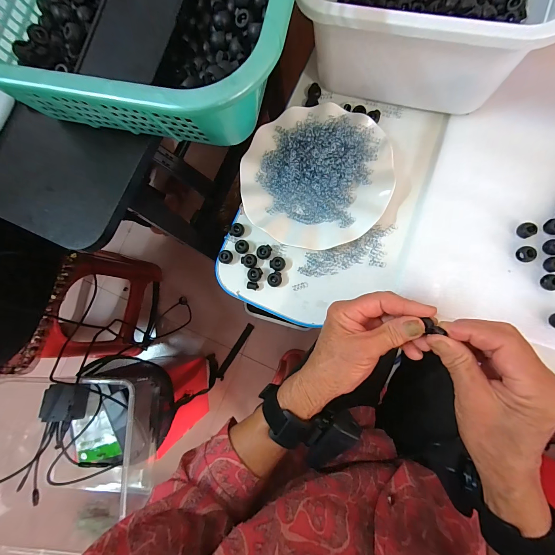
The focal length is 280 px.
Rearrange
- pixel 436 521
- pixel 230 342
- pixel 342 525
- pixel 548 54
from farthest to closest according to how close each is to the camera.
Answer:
1. pixel 230 342
2. pixel 548 54
3. pixel 436 521
4. pixel 342 525

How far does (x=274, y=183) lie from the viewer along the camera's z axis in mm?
359

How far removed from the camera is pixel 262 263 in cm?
36.3

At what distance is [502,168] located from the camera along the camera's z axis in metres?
0.339

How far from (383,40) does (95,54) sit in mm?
271

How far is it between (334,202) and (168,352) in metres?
0.911

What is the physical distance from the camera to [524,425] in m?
0.199

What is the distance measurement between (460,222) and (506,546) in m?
0.305

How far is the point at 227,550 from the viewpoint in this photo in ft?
0.656

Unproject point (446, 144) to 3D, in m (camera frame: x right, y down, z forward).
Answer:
(0.210, -0.165, 0.351)

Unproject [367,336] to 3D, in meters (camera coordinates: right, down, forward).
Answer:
(0.082, 0.054, 0.258)

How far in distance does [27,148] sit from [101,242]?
0.451ft

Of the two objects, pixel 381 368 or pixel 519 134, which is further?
pixel 381 368

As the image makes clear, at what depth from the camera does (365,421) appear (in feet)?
1.402

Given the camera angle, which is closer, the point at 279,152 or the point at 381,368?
the point at 279,152

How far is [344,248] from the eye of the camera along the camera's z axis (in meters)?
0.351

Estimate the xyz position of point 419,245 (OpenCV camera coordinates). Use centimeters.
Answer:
(17.1, -3.9, 34.1)

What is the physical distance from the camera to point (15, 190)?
298 millimetres

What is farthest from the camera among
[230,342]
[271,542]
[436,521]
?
[230,342]

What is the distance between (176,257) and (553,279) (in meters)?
1.034

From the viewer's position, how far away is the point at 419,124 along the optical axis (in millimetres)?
366

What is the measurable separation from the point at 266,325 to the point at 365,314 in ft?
2.470

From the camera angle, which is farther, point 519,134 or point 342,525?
point 519,134
